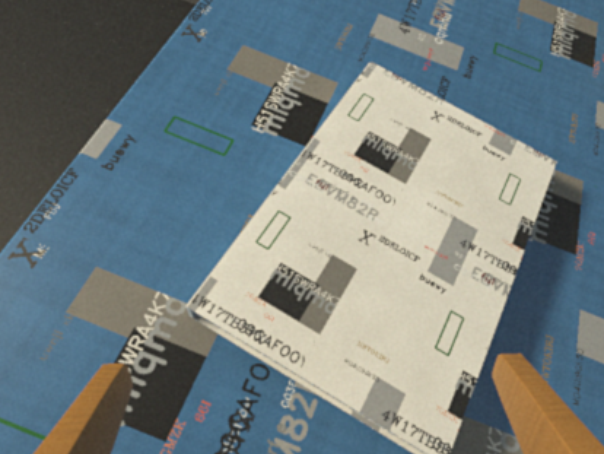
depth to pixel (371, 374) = 16.9 cm.
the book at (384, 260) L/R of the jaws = Right.
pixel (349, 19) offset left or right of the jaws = 3.0 cm to the right.
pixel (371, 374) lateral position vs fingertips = 2.4 cm to the right.
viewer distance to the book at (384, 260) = 19.0 cm.
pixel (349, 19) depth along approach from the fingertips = 22.9 cm.
